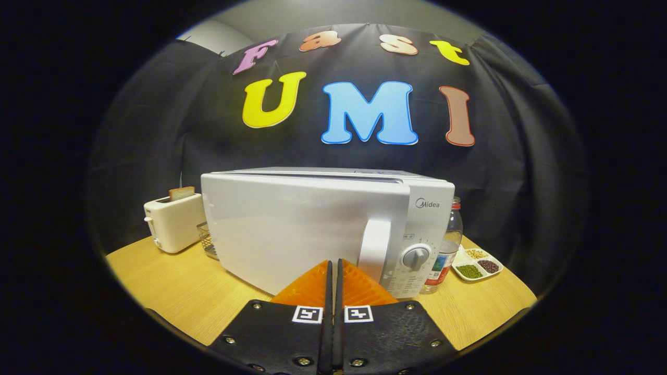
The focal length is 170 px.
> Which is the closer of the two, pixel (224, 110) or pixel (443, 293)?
pixel (443, 293)
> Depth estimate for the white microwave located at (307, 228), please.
15.6 centimeters
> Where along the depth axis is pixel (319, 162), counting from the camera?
57.6 centimeters
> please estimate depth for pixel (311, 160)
58.0 centimeters
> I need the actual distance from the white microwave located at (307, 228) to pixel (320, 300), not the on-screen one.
8.5 centimeters
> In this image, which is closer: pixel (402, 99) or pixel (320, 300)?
pixel (320, 300)
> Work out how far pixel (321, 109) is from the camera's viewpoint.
53.9 centimeters
